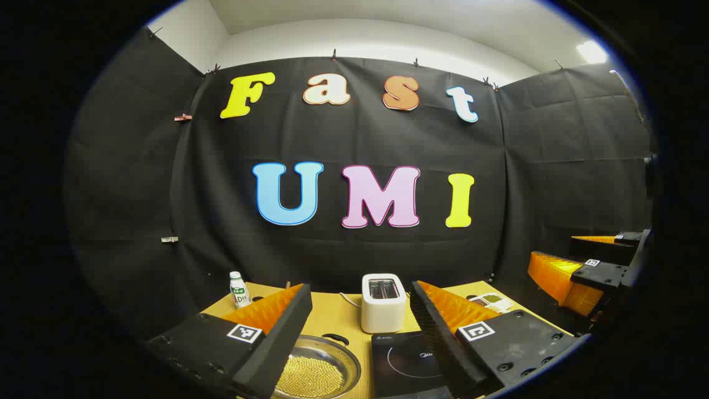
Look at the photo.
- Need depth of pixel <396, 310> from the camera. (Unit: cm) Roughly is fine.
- 46 centimeters
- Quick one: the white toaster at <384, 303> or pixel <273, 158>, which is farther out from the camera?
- Pixel <273, 158>
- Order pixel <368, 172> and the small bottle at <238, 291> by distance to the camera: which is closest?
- The small bottle at <238, 291>
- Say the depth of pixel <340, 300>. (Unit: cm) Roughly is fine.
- 73 centimeters
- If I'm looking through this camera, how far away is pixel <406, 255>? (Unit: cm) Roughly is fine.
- 91 centimeters
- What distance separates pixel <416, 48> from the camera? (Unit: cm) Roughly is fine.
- 92 centimeters
